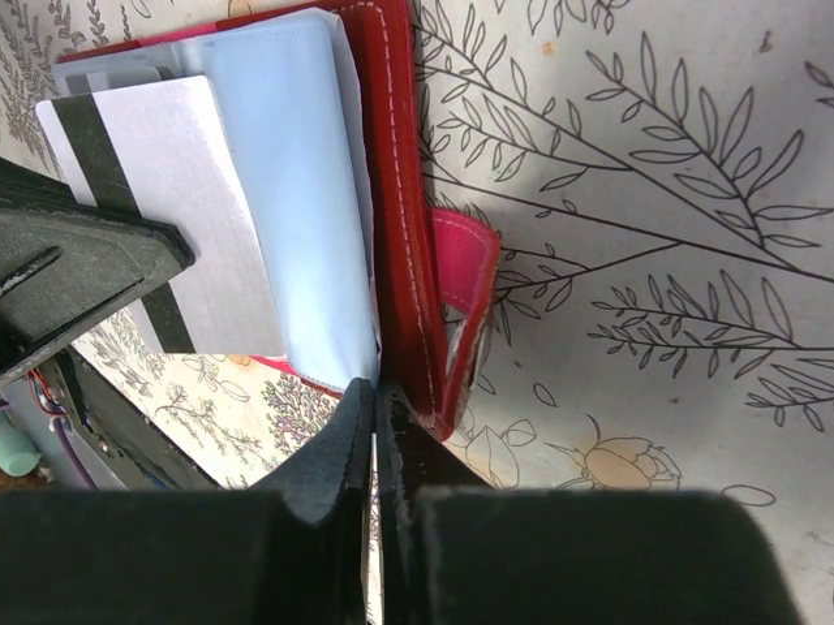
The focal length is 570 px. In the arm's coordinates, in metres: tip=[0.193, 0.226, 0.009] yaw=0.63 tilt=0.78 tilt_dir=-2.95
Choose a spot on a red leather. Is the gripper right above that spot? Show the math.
Red leather: at (421, 235)
Spot straight below the gripper: (391, 377)
Error right in the image ≈ 0.012 m
Error up in the image ≈ 0.047 m
Image right, in the arm's axes = (cos(yaw), sin(yaw)) = (cos(0.63), sin(0.63)) = (0.808, 0.589)
Image up, in the arm's axes = (-sin(yaw), cos(yaw)) = (-0.589, 0.808)
Move = error right · image right + error up · image up = 0.012 · (0.808, 0.589) + 0.047 · (-0.589, 0.808) = (-0.018, 0.045) m
New position = tip + move = (0.193, 0.226) + (-0.018, 0.045) = (0.175, 0.271) m
Length of the move = √((-0.018)² + 0.045²) = 0.048 m
Lined up (within 0.02 m)? 0.048 ≥ 0.02, so no
